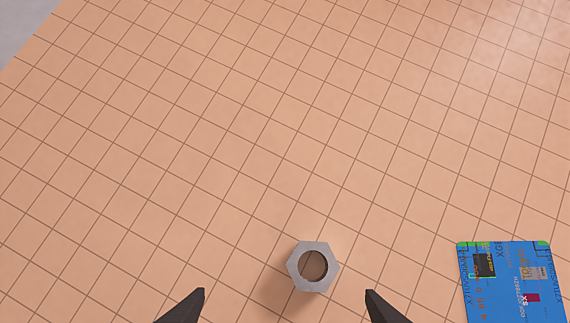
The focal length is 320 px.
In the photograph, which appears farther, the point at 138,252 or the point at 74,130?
the point at 74,130

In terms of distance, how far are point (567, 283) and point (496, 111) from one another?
0.108 metres

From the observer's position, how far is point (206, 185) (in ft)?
0.638

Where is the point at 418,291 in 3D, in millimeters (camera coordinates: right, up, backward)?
(75, -73, -178)

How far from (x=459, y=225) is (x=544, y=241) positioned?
0.048 meters

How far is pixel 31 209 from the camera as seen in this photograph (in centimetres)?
19.1

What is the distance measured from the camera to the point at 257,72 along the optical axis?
0.216 meters

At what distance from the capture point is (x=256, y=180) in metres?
0.195

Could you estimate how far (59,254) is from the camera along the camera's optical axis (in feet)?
0.602

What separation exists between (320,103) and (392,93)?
0.049m

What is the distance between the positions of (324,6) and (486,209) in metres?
0.174

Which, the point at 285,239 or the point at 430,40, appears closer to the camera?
the point at 285,239

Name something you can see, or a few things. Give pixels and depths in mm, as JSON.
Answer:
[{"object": "card", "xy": [509, 282], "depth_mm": 178}, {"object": "nut", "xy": [327, 274], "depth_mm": 167}]

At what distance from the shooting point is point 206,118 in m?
0.207

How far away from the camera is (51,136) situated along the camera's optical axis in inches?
8.01

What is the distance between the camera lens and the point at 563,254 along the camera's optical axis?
0.600 ft

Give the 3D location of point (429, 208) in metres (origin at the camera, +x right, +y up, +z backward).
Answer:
(0.087, -0.029, -0.190)
